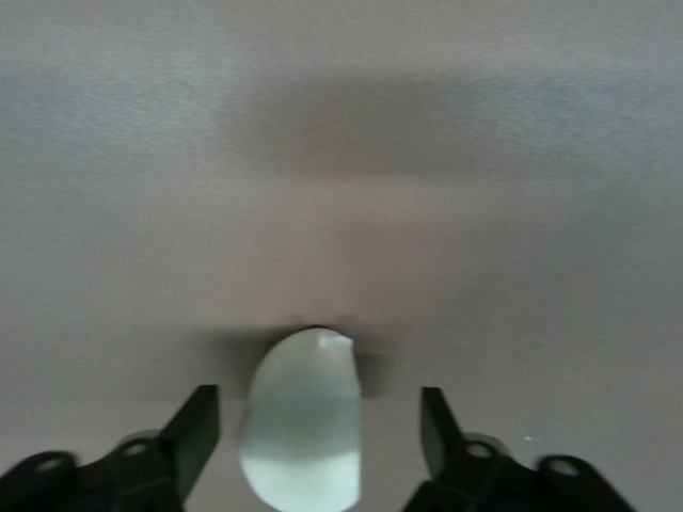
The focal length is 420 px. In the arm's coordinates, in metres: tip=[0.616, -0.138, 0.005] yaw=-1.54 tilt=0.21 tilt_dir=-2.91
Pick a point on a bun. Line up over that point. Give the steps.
Bun: at (301, 428)
Going straight down, the gripper lands at: (318, 416)
Gap right in the image ~ -0.005 m
Gap up in the image ~ 0.016 m, ignoring height (the point only appears below the landing spot because of the viewpoint)
Image right, in the arm's axes = (cos(yaw), sin(yaw)) = (cos(-1.54), sin(-1.54)) = (0.031, -1.000)
Image up, in the arm's axes = (-sin(yaw), cos(yaw)) = (1.000, 0.031)
Move = gap right * image right + gap up * image up = -0.005 * (0.031, -1.000) + 0.016 * (1.000, 0.031) = (0.016, 0.005) m
Goal = tip + move = (0.616, -0.138) + (0.016, 0.005) = (0.632, -0.133) m
Distance to move = sqrt(0.016**2 + 0.005**2) = 0.017 m
Already lined up (within 0.02 m)? 0.017 < 0.02, so yes
